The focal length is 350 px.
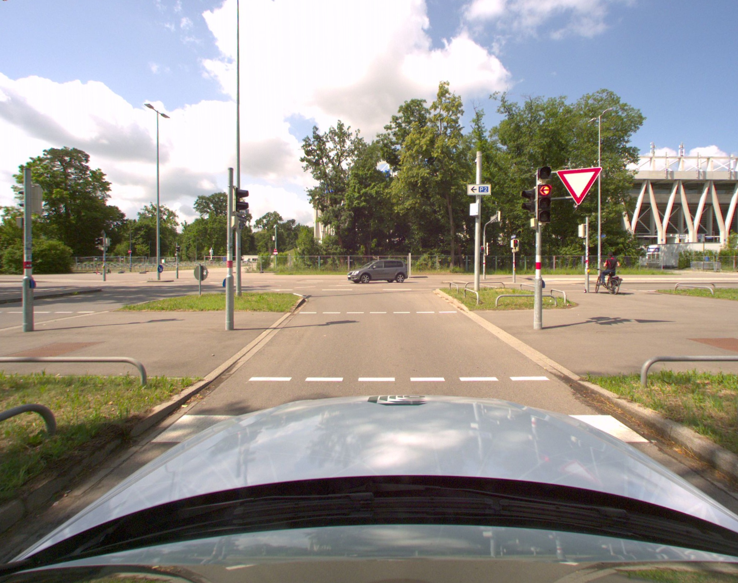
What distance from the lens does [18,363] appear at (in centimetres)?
551

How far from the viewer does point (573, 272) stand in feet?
122

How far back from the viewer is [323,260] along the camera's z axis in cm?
4171

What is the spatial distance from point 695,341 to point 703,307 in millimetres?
5657

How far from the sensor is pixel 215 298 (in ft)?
41.9

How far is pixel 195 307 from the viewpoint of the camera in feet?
37.0

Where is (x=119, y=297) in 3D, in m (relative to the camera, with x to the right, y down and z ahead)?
(-10.18, 0.18, 15.22)

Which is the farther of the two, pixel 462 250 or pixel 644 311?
pixel 462 250

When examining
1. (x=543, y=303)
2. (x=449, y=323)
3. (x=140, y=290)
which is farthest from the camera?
(x=140, y=290)

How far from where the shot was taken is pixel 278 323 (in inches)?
348

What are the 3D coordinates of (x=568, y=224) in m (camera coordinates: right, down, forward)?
(25.66, -8.42, 42.73)

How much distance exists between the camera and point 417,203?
118 ft

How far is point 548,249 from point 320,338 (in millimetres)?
40612

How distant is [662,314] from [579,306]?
202cm

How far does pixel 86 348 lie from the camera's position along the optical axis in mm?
6382

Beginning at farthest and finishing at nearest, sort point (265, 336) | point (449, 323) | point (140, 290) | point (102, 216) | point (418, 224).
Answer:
point (102, 216) > point (418, 224) > point (140, 290) > point (449, 323) > point (265, 336)

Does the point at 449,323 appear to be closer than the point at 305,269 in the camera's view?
Yes

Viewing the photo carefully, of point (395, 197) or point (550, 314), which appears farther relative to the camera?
point (395, 197)

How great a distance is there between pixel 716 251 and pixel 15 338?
6889 centimetres

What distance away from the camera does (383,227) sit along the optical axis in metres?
42.0

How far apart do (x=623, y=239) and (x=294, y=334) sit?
4628cm

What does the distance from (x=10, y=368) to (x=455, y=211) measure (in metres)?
41.2

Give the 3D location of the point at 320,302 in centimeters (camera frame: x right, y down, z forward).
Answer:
(-170, 35, 1302)
